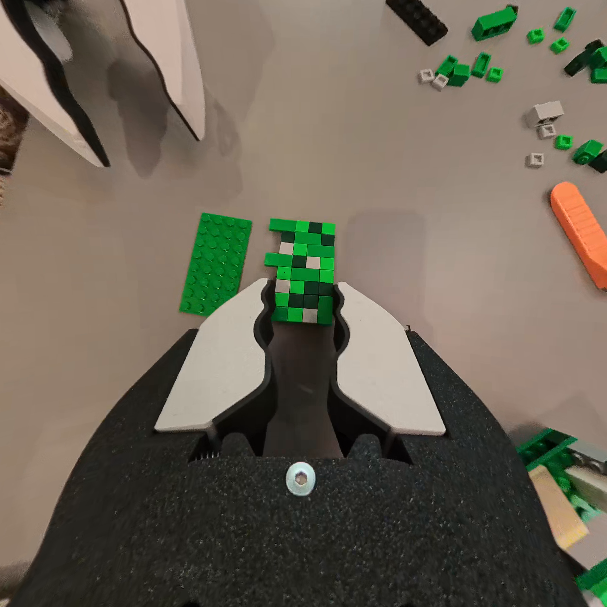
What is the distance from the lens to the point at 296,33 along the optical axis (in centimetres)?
18.1

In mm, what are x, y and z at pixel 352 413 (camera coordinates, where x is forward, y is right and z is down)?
(68, 13, 30)

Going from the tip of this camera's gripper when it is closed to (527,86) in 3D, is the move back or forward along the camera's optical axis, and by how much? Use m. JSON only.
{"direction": "forward", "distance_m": 0.029}

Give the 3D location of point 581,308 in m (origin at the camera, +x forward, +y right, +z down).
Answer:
(0.152, 0.166, 0.003)

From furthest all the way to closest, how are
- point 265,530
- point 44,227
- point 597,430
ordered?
1. point 44,227
2. point 597,430
3. point 265,530

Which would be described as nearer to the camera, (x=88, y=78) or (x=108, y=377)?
(x=108, y=377)

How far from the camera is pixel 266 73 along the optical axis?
0.18 m

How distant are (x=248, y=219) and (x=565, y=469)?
0.709 ft

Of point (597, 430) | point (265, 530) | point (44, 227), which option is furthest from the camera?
point (44, 227)

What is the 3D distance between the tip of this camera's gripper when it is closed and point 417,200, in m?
0.09

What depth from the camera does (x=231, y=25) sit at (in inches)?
7.20

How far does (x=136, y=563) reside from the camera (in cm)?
4.0

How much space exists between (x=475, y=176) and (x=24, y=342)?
300 mm

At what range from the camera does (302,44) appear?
7.08 inches

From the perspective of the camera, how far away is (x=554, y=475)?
0.12 m

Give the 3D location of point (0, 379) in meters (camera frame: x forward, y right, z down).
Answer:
(0.153, -0.182, 0.045)

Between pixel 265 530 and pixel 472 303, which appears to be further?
pixel 472 303

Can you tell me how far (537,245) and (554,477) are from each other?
0.417 ft

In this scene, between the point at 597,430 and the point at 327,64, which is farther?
the point at 327,64

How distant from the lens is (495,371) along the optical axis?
0.486ft

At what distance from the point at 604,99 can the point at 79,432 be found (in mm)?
393

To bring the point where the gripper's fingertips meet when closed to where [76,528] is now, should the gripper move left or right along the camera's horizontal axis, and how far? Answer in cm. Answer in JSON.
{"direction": "left", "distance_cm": 4.1}

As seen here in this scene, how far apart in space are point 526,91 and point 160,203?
0.26m

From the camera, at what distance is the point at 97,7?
18.7 centimetres

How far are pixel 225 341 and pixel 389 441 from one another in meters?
0.06

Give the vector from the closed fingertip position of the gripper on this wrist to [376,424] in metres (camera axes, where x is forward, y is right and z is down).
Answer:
(-0.080, 0.018, 0.040)

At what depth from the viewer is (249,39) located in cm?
18.1
